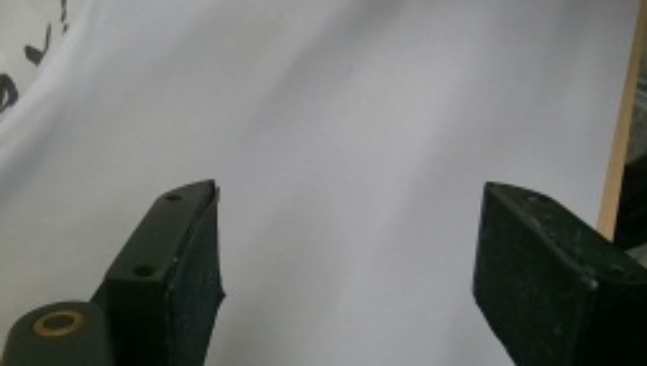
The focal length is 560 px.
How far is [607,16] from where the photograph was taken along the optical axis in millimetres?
244

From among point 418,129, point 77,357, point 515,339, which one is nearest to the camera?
point 77,357

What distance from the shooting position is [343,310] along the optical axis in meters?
0.148

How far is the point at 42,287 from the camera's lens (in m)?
0.131

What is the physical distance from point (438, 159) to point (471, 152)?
0.043 ft

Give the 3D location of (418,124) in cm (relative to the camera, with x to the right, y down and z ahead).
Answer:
(3.1, -1.9, 18.8)

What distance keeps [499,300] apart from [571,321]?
0.88 inches

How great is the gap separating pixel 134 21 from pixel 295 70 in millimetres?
55

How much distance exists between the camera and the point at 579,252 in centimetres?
7.8

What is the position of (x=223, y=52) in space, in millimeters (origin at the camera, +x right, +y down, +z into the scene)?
(-33, -43, 185)

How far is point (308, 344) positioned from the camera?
0.141 metres

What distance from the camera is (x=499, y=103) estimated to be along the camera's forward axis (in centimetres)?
20.2

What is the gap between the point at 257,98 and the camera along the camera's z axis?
178 mm

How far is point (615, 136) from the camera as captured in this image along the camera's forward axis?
20.7 centimetres

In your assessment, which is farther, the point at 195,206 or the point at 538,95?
the point at 538,95

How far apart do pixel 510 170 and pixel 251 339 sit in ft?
0.339

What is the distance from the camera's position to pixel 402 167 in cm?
17.7

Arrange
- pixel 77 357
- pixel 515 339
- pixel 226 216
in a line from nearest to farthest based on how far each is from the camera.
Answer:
pixel 77 357, pixel 515 339, pixel 226 216

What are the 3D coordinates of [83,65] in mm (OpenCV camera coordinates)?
(-74, -36, 169)

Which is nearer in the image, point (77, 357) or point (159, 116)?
point (77, 357)

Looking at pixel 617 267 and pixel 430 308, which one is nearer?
pixel 617 267

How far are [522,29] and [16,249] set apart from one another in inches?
7.71

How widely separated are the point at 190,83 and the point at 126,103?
0.021m
